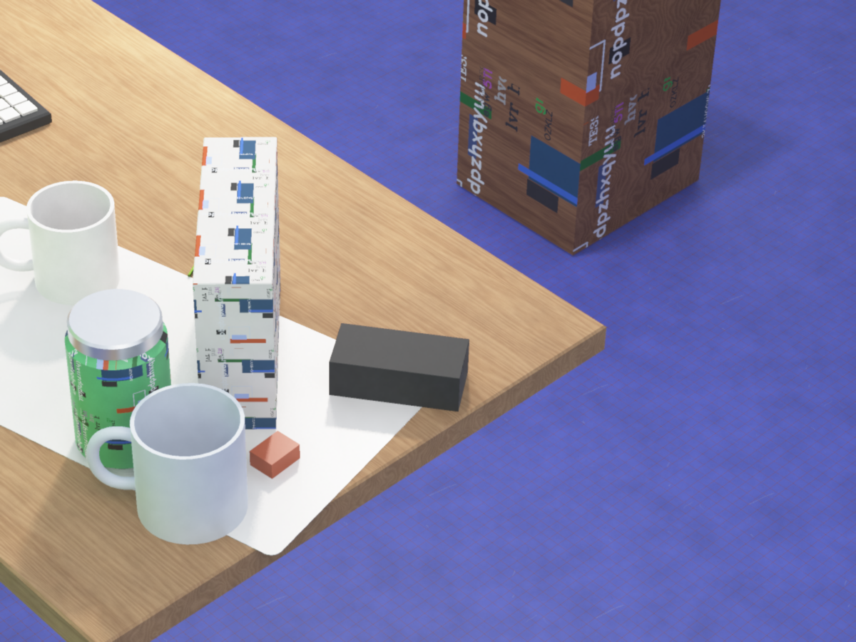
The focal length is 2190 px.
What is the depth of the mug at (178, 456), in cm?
168.0
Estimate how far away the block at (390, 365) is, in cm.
180.9
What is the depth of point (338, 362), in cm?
179.8
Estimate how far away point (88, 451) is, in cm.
167.8
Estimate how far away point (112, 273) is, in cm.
191.1
